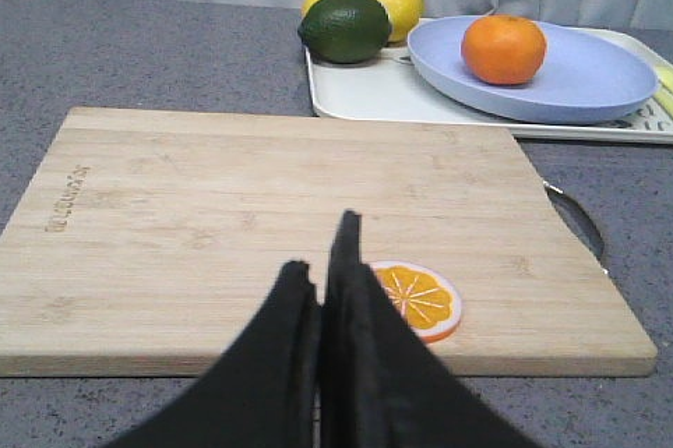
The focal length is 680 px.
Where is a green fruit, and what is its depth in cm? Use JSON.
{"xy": [346, 27], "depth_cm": 62.3}
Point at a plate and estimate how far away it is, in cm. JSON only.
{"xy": [591, 81], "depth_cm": 67.4}
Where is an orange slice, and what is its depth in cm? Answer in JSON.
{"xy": [423, 297], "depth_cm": 34.5}
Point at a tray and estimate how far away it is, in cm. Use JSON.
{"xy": [380, 90], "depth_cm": 61.8}
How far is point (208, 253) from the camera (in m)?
0.37
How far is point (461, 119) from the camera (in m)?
0.58
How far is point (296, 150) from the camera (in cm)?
47.3
